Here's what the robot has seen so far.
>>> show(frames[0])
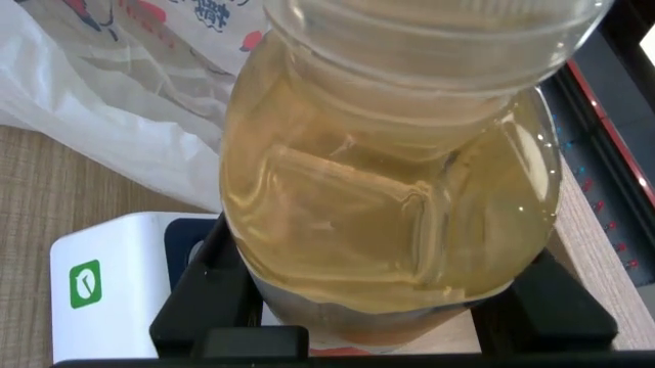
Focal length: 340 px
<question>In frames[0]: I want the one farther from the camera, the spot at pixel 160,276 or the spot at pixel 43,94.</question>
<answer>The spot at pixel 160,276.</answer>
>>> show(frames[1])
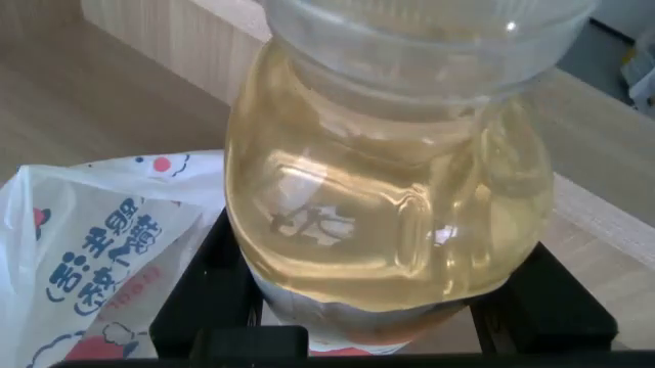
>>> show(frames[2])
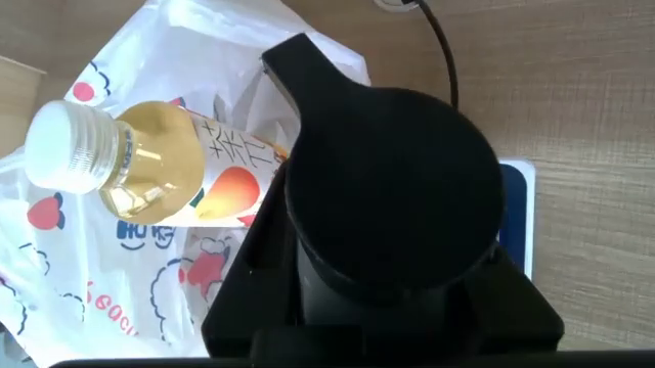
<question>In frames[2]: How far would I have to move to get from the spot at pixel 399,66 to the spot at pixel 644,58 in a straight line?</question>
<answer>~147mm.</answer>
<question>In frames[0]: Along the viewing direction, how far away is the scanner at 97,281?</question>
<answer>~138mm.</answer>
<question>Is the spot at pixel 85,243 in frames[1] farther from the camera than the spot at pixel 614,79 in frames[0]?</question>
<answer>No.</answer>
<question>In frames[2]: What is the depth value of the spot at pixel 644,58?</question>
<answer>~193mm.</answer>
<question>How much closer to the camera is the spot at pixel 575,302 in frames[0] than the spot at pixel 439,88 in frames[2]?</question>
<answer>170mm.</answer>
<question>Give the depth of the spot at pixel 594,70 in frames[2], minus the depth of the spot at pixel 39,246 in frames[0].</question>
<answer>53mm.</answer>
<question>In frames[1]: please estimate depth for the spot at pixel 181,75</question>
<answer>~542mm.</answer>
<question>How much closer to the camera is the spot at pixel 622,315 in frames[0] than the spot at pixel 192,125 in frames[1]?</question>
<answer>290mm.</answer>
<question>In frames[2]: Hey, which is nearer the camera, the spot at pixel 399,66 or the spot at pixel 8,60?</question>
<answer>The spot at pixel 399,66.</answer>
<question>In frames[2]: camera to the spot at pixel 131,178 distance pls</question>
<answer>~158mm.</answer>
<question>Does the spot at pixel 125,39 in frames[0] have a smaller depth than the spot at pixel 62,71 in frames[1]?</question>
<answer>Yes.</answer>
